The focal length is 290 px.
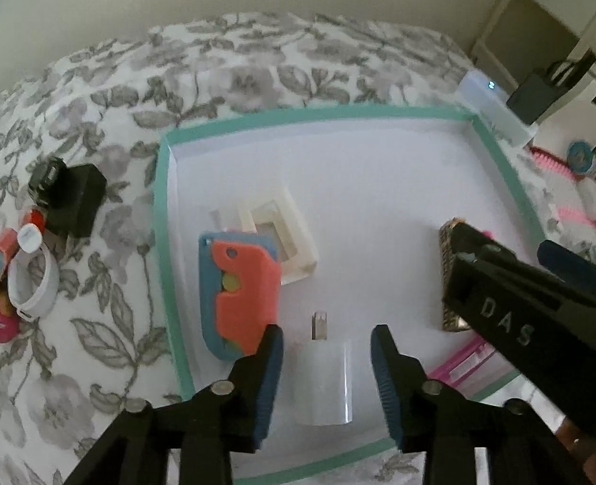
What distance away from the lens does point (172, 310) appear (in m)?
0.151

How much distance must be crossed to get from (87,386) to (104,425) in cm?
2.9

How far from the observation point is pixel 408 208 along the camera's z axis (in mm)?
215

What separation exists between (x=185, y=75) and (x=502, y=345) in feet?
1.062

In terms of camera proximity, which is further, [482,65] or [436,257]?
[482,65]

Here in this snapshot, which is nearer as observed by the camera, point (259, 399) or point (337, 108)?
point (259, 399)

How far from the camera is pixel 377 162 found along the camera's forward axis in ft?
0.751

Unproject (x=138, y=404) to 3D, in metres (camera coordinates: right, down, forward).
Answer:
(-0.048, 0.046, 0.066)

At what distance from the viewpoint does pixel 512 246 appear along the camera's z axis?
0.699 feet

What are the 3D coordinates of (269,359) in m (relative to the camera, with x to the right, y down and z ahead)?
(-0.010, 0.040, 0.095)

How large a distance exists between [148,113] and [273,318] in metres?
0.230

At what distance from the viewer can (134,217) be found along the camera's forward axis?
0.198 meters

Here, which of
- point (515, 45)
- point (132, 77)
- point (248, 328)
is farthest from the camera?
point (515, 45)

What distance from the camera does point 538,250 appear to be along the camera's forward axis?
0.150m

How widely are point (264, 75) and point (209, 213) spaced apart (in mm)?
159

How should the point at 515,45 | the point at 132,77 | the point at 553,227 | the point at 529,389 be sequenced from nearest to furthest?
the point at 529,389 → the point at 553,227 → the point at 132,77 → the point at 515,45

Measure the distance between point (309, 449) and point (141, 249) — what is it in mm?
174

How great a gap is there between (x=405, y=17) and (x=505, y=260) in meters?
0.509

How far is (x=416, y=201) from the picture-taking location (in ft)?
0.718

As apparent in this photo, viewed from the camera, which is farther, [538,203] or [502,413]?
[538,203]

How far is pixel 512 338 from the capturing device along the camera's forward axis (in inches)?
2.70

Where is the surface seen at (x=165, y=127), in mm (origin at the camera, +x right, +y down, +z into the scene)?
(-121, -104, 231)

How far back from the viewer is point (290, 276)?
0.533ft
